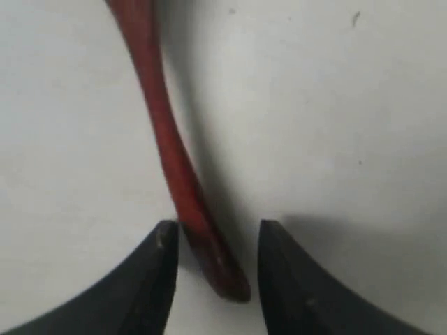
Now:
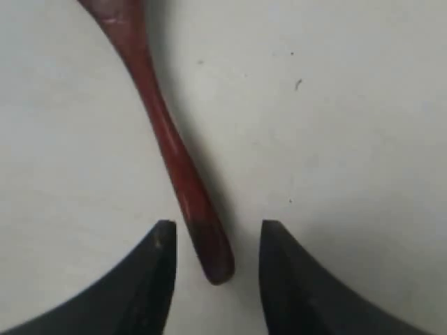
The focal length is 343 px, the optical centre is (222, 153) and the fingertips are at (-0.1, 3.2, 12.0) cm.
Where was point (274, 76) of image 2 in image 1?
[325, 14]
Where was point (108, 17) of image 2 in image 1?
out of view
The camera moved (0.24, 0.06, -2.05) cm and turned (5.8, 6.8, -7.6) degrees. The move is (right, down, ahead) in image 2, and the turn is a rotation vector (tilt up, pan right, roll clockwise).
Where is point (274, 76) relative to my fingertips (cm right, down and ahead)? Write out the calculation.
Same point in image 1: (325, 14)
Lens distortion: small, but the shift is too small to rely on once the turn is undone
Depth by eye ≈ 14.3 cm
Right of the camera = (x − centre x) × depth / focal length = (274 − 222) × 14.3 / 343 = 2.2 cm
Down from the camera = (y − centre y) × depth / focal length = (76 − 153) × 14.3 / 343 = -3.2 cm
From the fingertips = (right, down, depth) − fingertips = (2.2, -3.2, 14.3) − (-0.1, 3.2, 12.0) = (2.3, -6.4, 2.3) cm
Between the fingers? no
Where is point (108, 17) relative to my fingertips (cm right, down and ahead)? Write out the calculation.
Same point in image 1: out of view, so can't triangulate
Depth by eye ≈ 11.3 cm
Right of the camera = (x − centre x) × depth / focal length = (108 − 222) × 11.3 / 343 = -3.8 cm
Down from the camera = (y − centre y) × depth / focal length = (17 − 153) × 11.3 / 343 = -4.5 cm
From the fingertips = (right, down, depth) − fingertips = (-3.8, -4.5, 11.3) − (-0.1, 3.2, 12.0) = (-3.7, -7.7, -0.7) cm
Between the fingers? no
